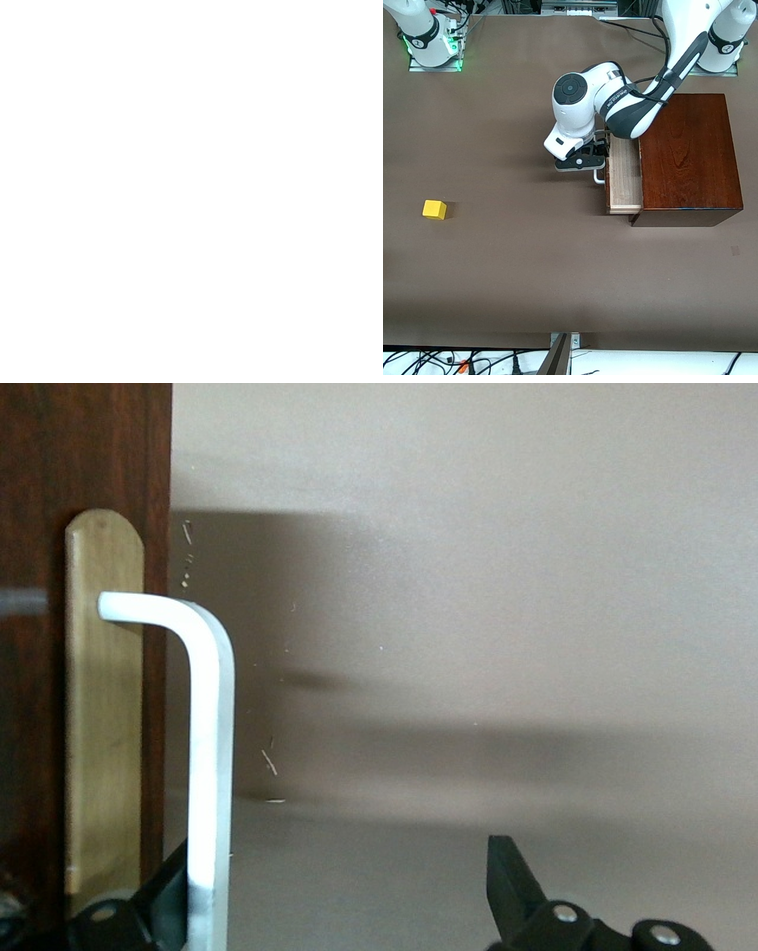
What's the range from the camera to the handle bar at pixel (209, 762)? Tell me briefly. I'd say 11.8 centimetres.
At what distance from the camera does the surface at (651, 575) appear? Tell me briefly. Estimated at 24.9 centimetres.
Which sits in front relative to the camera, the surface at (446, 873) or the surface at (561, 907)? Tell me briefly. The surface at (561, 907) is closer to the camera.
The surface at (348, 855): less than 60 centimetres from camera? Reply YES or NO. YES
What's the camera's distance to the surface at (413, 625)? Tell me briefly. The surface at (413, 625) sits about 26.3 centimetres away.
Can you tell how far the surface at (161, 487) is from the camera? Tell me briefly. I'd estimate 15.4 centimetres.
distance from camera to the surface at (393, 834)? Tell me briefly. Close to 27.6 centimetres.
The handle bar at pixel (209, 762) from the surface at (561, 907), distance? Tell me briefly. The distance is about 9.2 centimetres.
